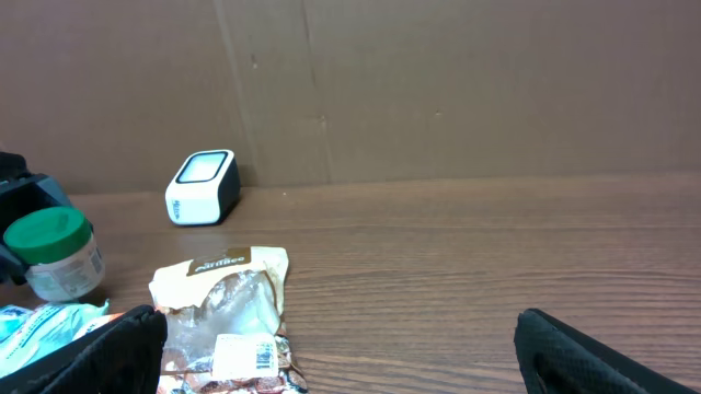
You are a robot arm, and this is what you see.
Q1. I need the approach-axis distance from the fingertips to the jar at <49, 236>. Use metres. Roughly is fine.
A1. About 0.23 m.

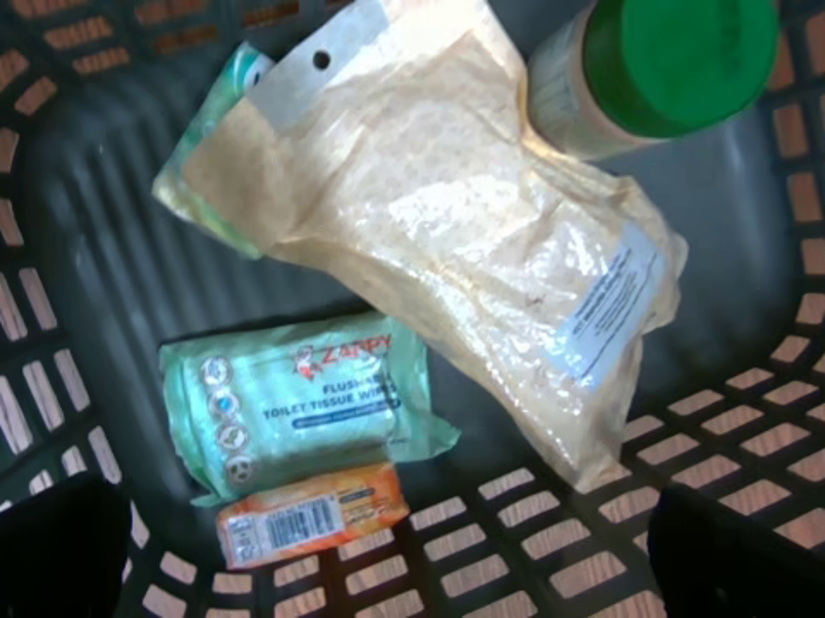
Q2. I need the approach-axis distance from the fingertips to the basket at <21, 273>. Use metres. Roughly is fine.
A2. About 0.13 m.

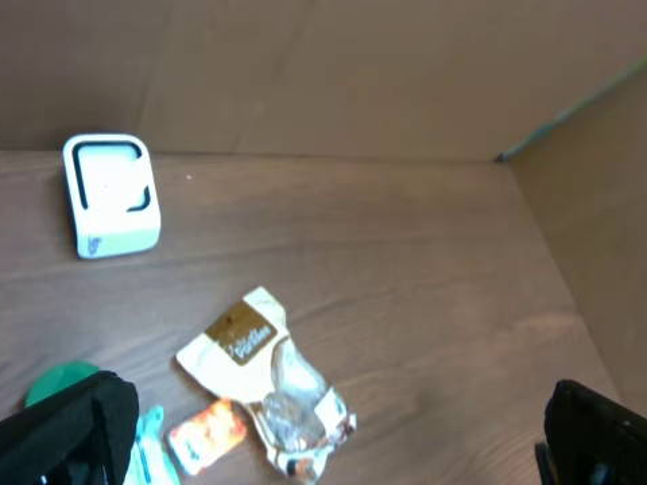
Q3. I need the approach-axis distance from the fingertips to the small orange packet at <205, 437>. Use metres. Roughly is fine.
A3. About 0.26 m.

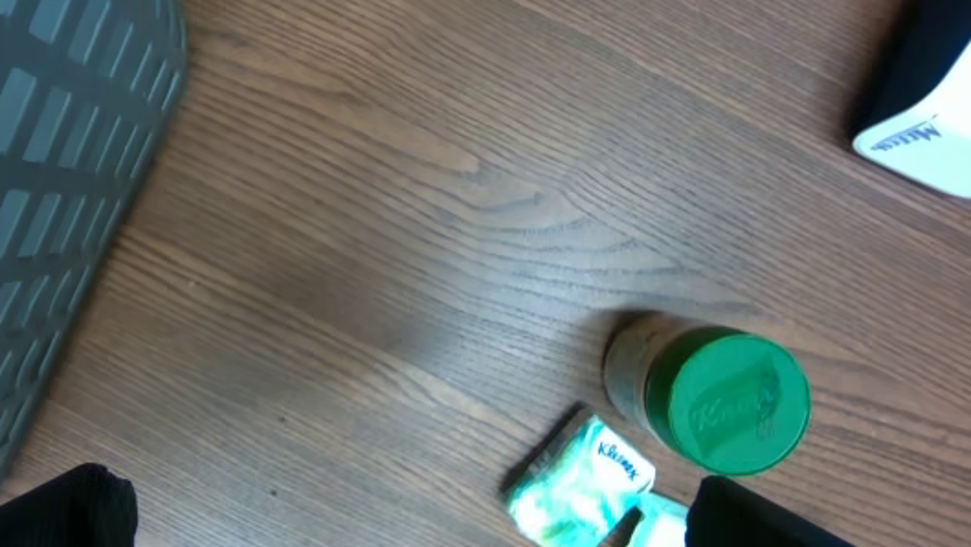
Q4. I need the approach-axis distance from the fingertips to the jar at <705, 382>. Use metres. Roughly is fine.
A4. About 0.15 m.

